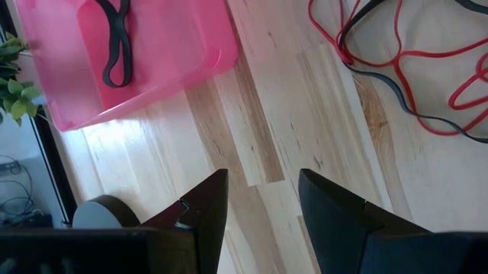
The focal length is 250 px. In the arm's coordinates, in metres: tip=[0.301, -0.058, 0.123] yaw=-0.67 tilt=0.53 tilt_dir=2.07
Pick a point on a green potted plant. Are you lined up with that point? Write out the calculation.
Green potted plant: pixel (17, 92)
Spot straight below the gripper: (326, 140)
Error right in the picture ≈ -0.366 m
Error up in the picture ≈ 0.048 m
Picture right, in the arm's axes = (cos(yaw), sin(yaw)) = (cos(-0.67), sin(-0.67)) = (0.784, -0.621)
Picture up, in the arm's axes = (-sin(yaw), cos(yaw)) = (0.621, 0.784)
Move = error right × picture right + error up × picture up = -0.366 × (0.784, -0.621) + 0.048 × (0.621, 0.784) = (-0.257, 0.265) m
New position = tip + move = (0.301, -0.058) + (-0.257, 0.265) = (0.044, 0.207) m
Length of the move = √((-0.257)² + 0.265²) = 0.369 m
Lined up (within 0.02 m)? 0.369 ≥ 0.02, so no
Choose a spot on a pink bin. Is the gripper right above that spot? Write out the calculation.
Pink bin: pixel (184, 46)
Spot straight below the gripper: (326, 140)
Error right in the picture ≈ -0.160 m
Error up in the picture ≈ 0.097 m
Picture right, in the arm's axes = (cos(yaw), sin(yaw)) = (cos(-0.67), sin(-0.67)) = (0.784, -0.621)
Picture up, in the arm's axes = (-sin(yaw), cos(yaw)) = (0.621, 0.784)
Move = error right × picture right + error up × picture up = -0.160 × (0.784, -0.621) + 0.097 × (0.621, 0.784) = (-0.065, 0.175) m
New position = tip + move = (0.301, -0.058) + (-0.065, 0.175) = (0.236, 0.117) m
Length of the move = √((-0.065)² + 0.175²) = 0.187 m
Lined up (within 0.02 m)? 0.187 ≥ 0.02, so no
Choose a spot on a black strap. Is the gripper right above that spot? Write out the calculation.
Black strap: pixel (119, 36)
Spot straight below the gripper: (326, 140)
Error right in the picture ≈ -0.258 m
Error up in the picture ≈ 0.117 m
Picture right, in the arm's axes = (cos(yaw), sin(yaw)) = (cos(-0.67), sin(-0.67)) = (0.784, -0.621)
Picture up, in the arm's axes = (-sin(yaw), cos(yaw)) = (0.621, 0.784)
Move = error right × picture right + error up × picture up = -0.258 × (0.784, -0.621) + 0.117 × (0.621, 0.784) = (-0.130, 0.252) m
New position = tip + move = (0.301, -0.058) + (-0.130, 0.252) = (0.171, 0.194) m
Length of the move = √((-0.130)² + 0.252²) = 0.284 m
Lined up (within 0.02 m)? 0.284 ≥ 0.02, so no
